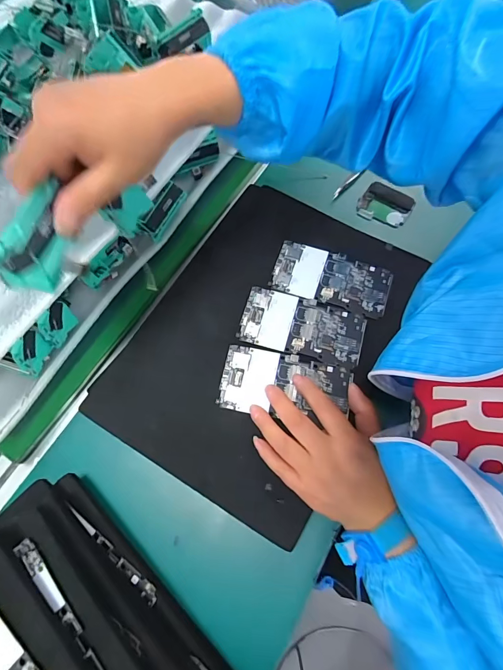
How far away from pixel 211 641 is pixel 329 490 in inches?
6.54

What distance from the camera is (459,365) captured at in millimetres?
240

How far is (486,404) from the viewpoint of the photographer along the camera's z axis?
9.91 inches

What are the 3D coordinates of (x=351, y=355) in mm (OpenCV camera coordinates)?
(105, 21, 367)

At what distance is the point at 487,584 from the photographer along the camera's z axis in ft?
0.671

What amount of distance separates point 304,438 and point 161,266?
10.75 inches

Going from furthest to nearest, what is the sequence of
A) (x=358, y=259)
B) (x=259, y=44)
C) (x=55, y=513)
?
(x=358, y=259) > (x=55, y=513) > (x=259, y=44)

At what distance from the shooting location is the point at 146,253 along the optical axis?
1.395 feet

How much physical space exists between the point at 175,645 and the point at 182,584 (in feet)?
0.164

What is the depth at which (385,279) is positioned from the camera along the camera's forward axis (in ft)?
1.313

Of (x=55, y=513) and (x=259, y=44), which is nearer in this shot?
(x=259, y=44)

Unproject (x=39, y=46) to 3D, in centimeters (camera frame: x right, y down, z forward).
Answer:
(-26.7, -36.5, 45.3)

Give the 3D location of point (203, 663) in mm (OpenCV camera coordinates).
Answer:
(-38, 261, 274)

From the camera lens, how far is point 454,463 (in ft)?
0.693

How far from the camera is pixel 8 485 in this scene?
0.367m

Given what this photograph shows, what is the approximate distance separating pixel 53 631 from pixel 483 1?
51.7 cm

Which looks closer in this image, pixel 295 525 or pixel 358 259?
pixel 295 525

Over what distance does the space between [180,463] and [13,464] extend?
186 mm

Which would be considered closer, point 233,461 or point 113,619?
point 113,619

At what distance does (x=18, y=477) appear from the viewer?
0.369 m

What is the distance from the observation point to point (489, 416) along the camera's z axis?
24.8 centimetres

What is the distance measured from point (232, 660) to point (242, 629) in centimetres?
2.3

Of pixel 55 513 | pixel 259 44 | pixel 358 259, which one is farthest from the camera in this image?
pixel 358 259
